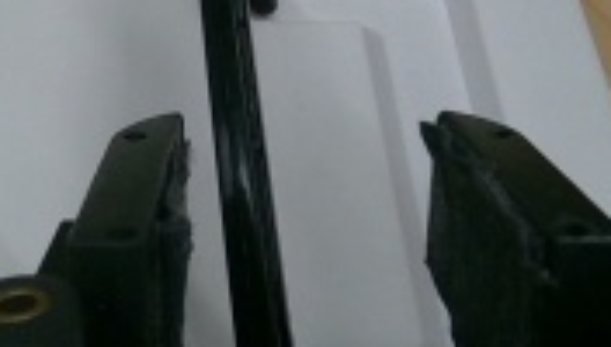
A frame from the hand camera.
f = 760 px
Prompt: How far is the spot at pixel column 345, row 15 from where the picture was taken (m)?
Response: Somewhere near 0.190 m.

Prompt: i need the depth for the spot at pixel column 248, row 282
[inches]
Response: 4.5 in or so.

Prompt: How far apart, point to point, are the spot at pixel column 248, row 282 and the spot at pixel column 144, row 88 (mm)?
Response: 67 mm

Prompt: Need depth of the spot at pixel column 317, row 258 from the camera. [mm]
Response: Its depth is about 161 mm.

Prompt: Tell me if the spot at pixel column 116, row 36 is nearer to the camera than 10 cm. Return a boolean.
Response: false

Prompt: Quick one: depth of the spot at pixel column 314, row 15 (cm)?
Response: Roughly 18.7 cm.

